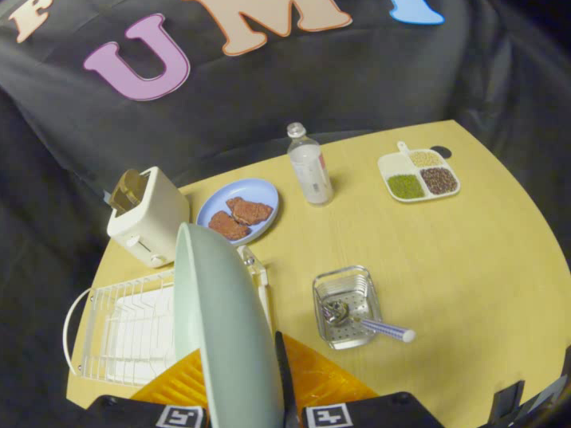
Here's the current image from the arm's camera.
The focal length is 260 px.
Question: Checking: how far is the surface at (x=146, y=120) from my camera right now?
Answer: Around 72.2 cm

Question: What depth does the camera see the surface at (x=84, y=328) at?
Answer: Around 49.7 cm

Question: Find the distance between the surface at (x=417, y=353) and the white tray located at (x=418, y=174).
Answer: Around 39.5 cm

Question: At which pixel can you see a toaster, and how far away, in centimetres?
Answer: (x=146, y=215), 47.7 cm

